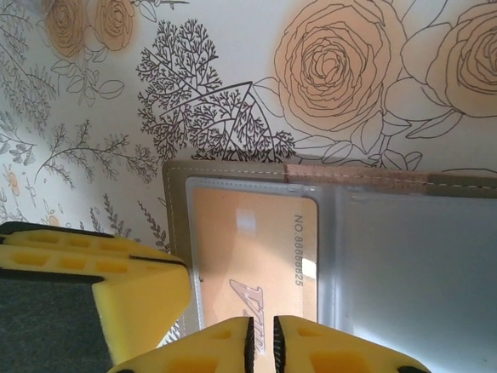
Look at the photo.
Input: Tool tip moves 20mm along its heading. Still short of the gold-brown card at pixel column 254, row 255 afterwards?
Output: yep
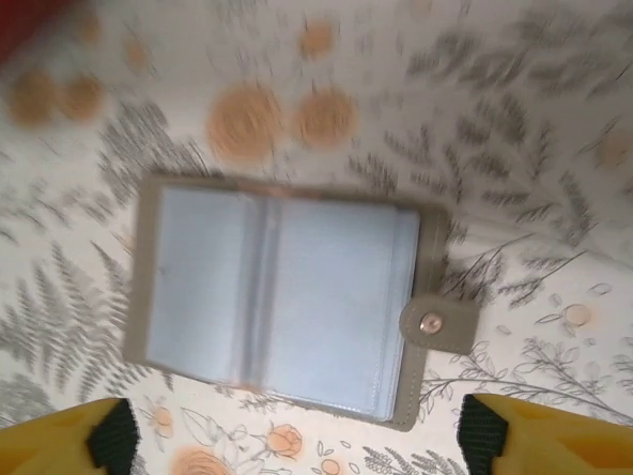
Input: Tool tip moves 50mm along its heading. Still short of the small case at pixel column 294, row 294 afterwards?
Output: yep
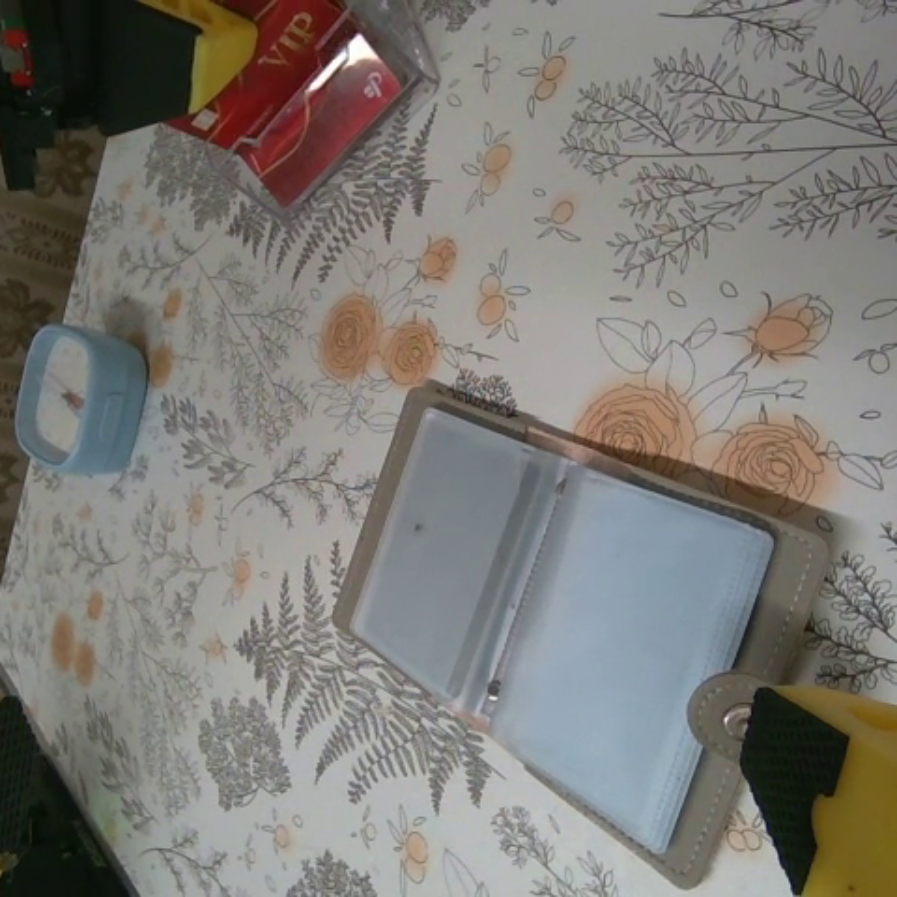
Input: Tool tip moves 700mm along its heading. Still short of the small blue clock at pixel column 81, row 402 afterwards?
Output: nope
